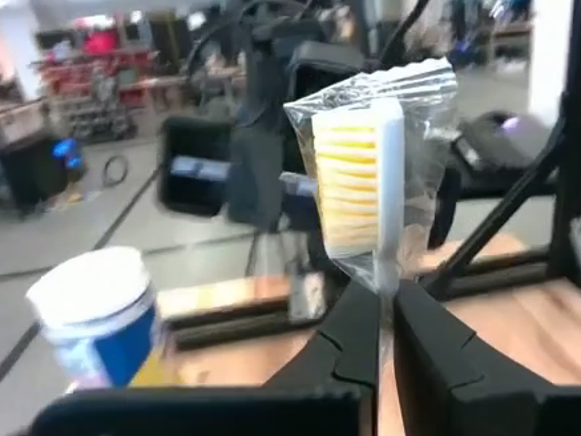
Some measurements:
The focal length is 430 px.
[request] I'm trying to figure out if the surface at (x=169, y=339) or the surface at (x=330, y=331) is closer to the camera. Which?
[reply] surface at (x=330, y=331)
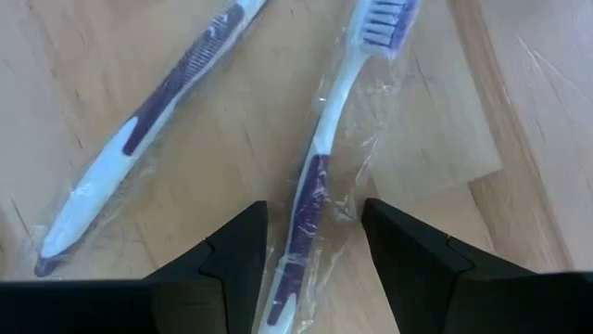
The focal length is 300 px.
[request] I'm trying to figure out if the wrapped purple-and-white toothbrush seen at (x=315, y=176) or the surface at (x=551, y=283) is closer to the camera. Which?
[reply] surface at (x=551, y=283)
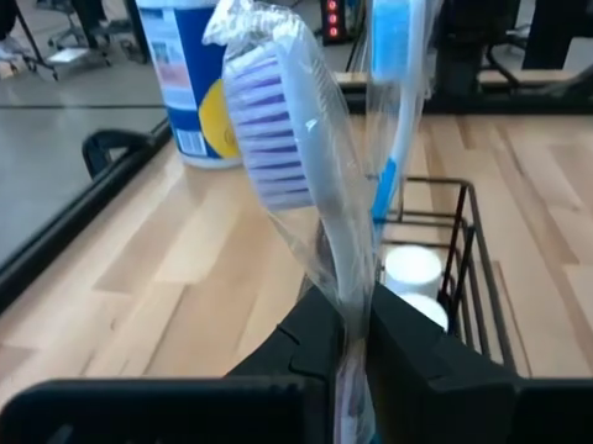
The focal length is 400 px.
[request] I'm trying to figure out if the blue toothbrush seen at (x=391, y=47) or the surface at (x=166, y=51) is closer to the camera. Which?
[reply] blue toothbrush seen at (x=391, y=47)
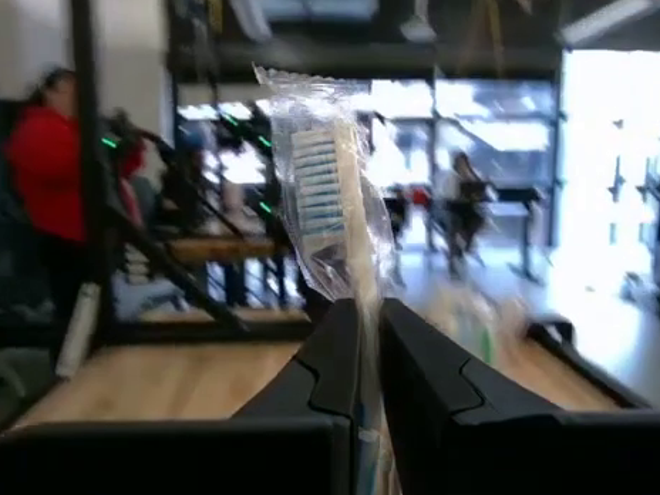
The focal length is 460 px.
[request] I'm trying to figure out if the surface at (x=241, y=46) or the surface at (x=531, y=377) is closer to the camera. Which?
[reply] surface at (x=531, y=377)
